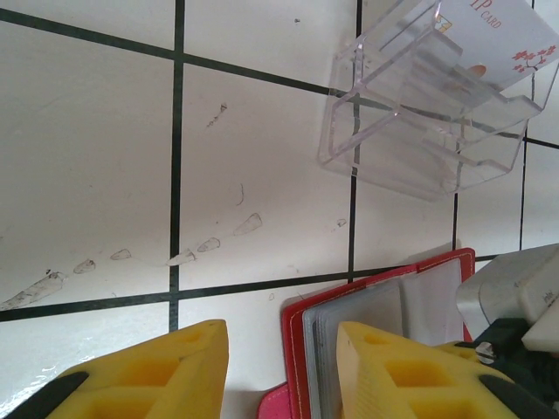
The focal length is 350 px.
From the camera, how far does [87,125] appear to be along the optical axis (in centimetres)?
12.6

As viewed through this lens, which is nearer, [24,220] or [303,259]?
[24,220]

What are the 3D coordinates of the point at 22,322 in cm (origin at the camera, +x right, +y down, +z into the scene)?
(-8.9, 3.9, 11.9)

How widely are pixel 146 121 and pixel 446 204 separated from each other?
203 millimetres

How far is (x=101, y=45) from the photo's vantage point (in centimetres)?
12.8

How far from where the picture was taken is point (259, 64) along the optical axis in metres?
0.162

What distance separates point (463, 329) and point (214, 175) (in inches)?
8.47

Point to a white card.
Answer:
[498,35]

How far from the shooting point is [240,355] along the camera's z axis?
16.3cm

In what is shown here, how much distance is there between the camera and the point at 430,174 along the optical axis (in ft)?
0.753

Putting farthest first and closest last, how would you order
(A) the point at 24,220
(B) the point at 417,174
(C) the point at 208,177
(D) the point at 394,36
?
1. (B) the point at 417,174
2. (D) the point at 394,36
3. (C) the point at 208,177
4. (A) the point at 24,220

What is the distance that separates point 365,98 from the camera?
0.196 metres

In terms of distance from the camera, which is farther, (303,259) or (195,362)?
(303,259)

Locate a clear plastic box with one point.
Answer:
(410, 131)

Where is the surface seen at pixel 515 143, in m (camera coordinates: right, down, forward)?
(0.200, -0.057, 0.288)

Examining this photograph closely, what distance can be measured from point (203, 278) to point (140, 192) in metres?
0.046

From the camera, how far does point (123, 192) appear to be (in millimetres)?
134

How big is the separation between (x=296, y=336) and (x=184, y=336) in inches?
4.15

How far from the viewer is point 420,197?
0.226m
